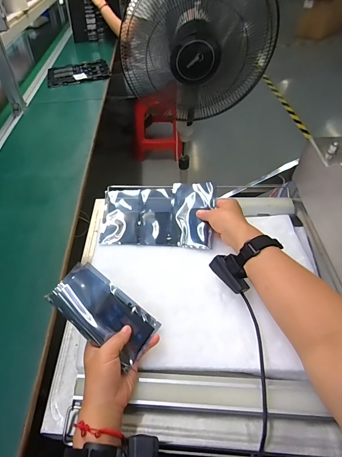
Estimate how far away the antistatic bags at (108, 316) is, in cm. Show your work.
Edges: (62, 280), (145, 350)
True size ≈ 15.8 cm
Size in the image = √((145 − 62)² + (350 − 280)²) = 109 px
Focal length ≈ 290 px
Depth = focal length × true size ÷ size in the image = 290 × 15.8 ÷ 109 = 42.0 cm
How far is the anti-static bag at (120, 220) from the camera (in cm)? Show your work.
Edges: (120, 188), (120, 245)
True size ≈ 12.5 cm
Size in the image = 245 − 188 = 57 px
Depth = focal length × true size ÷ size in the image = 290 × 12.5 ÷ 57 = 63.6 cm
